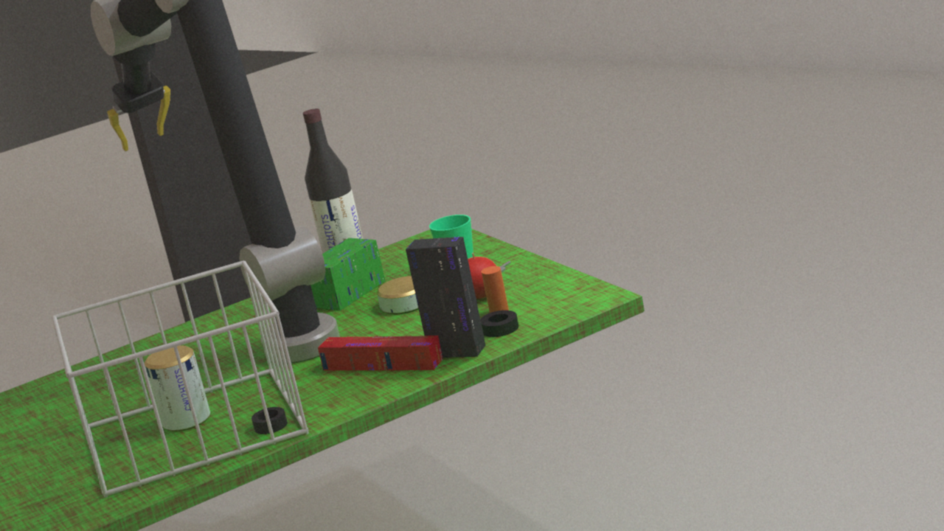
camera to point (349, 247) distance pls
Round it. Say it as you would aloud.
Two hundred eighty-seven centimetres.
Distance from camera to point (465, 344): does it exceed 110 centimetres? True or false?
True.
Is the box near (348, 273) located more distant from the camera compared to the can near (174, 389)? True or false?
True.
